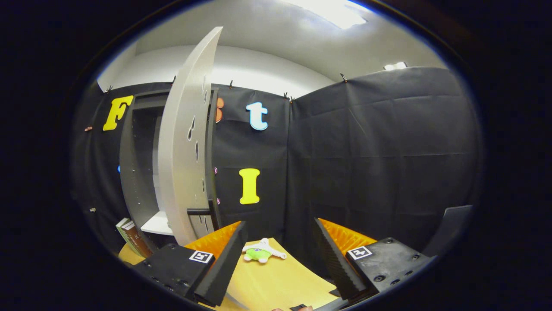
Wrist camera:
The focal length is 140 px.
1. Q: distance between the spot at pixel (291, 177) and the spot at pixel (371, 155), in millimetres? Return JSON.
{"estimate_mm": 825}
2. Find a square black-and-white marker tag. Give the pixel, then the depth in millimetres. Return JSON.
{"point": [201, 256], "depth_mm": 58}
